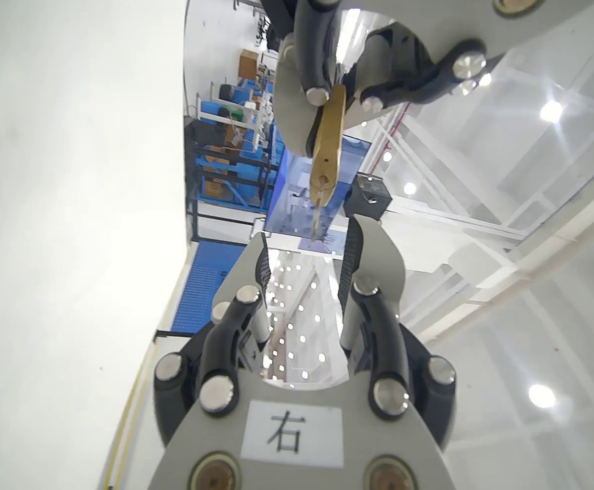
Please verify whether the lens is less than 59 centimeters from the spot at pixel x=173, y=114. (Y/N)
Y
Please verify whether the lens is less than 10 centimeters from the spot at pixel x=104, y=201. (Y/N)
N
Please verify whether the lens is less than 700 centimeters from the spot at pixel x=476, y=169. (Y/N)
Y
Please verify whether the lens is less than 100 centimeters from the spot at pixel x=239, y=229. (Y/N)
N
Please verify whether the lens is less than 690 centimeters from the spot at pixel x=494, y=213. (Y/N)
Y
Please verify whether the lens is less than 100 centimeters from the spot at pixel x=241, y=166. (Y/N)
N
